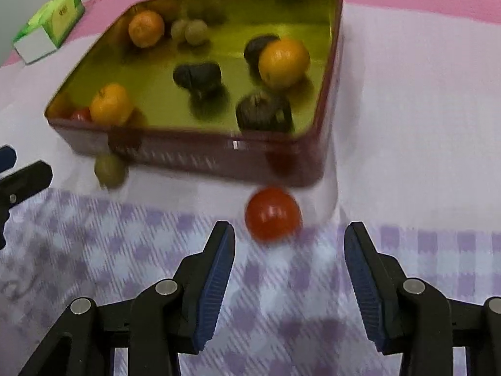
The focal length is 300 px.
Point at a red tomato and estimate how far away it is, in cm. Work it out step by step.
Position in the image: (272, 213)
Endpoints: (246, 222), (297, 204)
Apparent size = √((297 - 246)² + (222 - 204)²) = 54 px
True size ≈ 2.9 cm
Depth = focal length × true size / apparent size = 300 × 2.9 / 54 = 16.1 cm
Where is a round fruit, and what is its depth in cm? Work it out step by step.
Position in the image: (283, 62)
Endpoints: (261, 77), (305, 48)
Apparent size = √((305 - 261)² + (77 - 48)²) = 53 px
True size ≈ 4.1 cm
Depth = focal length × true size / apparent size = 300 × 4.1 / 53 = 23.2 cm
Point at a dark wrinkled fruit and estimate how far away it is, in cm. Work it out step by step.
Position in the image: (261, 110)
Endpoints: (236, 110), (291, 112)
Apparent size = √((291 - 236)² + (112 - 110)²) = 55 px
True size ≈ 3.7 cm
Depth = focal length × true size / apparent size = 300 × 3.7 / 55 = 20.2 cm
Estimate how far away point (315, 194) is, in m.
0.18
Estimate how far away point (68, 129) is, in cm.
19.2
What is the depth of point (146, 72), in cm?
27.8
